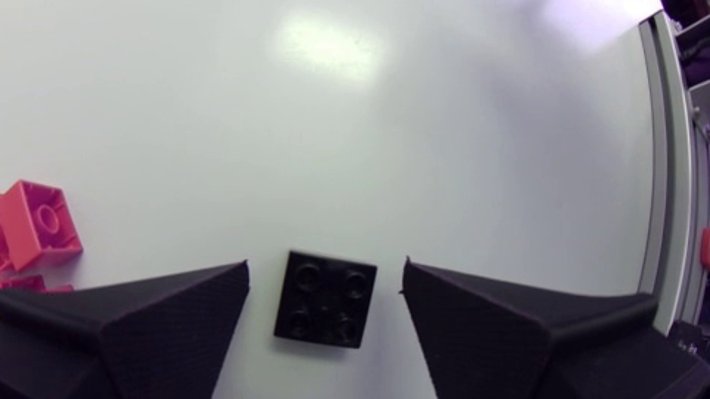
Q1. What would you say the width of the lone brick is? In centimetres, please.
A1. 3.0 cm

